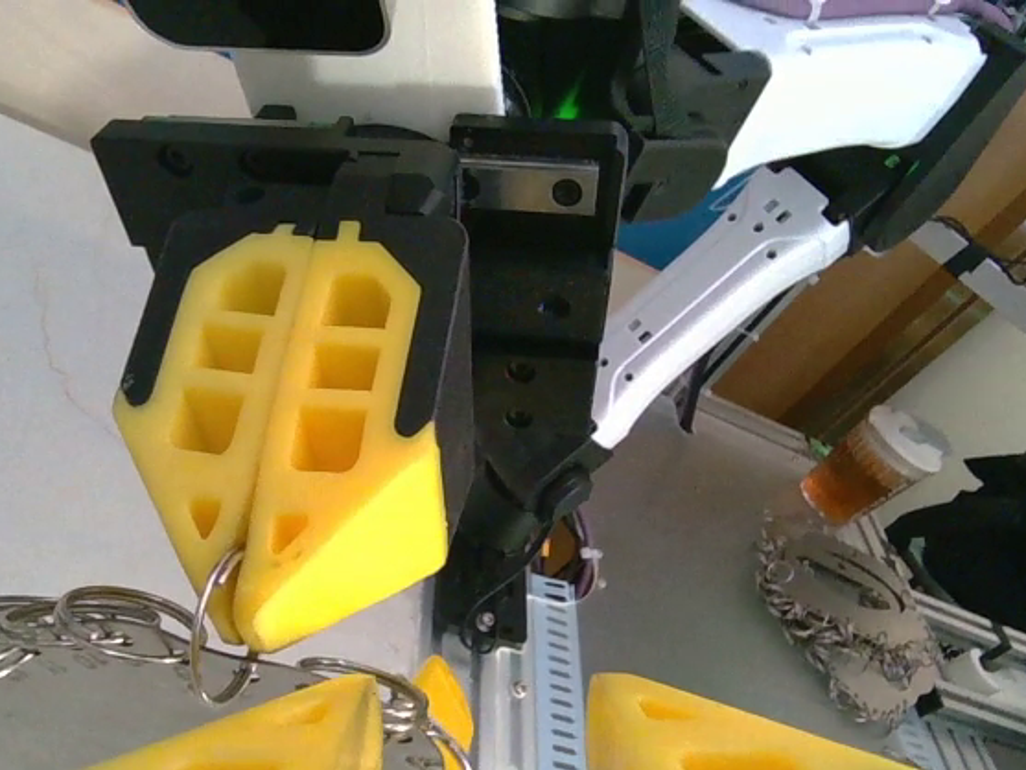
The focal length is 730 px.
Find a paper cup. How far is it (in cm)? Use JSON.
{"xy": [868, 470], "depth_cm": 78.1}
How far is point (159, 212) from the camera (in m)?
0.14
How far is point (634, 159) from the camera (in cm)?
21.9
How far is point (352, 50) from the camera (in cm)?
12.0
